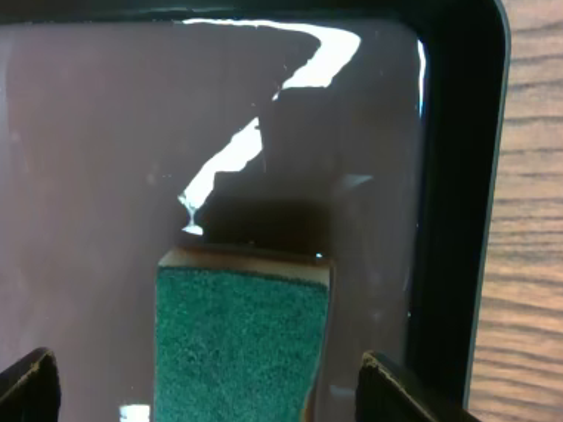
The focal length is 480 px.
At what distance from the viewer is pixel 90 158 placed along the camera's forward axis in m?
0.172

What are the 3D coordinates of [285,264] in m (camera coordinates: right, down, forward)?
(0.001, 0.018, 0.163)

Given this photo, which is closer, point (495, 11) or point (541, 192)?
point (495, 11)

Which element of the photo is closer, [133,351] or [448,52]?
[448,52]

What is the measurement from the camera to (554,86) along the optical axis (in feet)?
0.550

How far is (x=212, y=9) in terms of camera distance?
15.8 centimetres

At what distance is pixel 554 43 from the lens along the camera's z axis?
165mm

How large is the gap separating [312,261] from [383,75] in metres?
0.067

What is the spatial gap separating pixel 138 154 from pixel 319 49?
0.074 metres

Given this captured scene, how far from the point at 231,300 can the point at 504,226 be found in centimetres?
9.7

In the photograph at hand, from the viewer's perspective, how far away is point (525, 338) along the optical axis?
0.183 metres

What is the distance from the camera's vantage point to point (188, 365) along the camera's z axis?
155mm

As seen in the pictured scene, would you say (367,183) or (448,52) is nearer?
(448,52)

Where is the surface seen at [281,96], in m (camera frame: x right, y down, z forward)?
(0.000, -0.040, 0.167)

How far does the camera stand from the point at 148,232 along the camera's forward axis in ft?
0.582

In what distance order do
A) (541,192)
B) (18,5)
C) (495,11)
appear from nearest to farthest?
(495,11) < (18,5) < (541,192)

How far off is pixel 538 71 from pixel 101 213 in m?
0.158

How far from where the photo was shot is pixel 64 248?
0.179 metres

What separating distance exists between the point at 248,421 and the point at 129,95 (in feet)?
0.394

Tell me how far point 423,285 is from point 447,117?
57mm

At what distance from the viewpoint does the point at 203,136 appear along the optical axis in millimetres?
170

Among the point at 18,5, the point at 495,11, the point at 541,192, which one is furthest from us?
the point at 541,192

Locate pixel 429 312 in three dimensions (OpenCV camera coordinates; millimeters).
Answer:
(48, 34, 170)
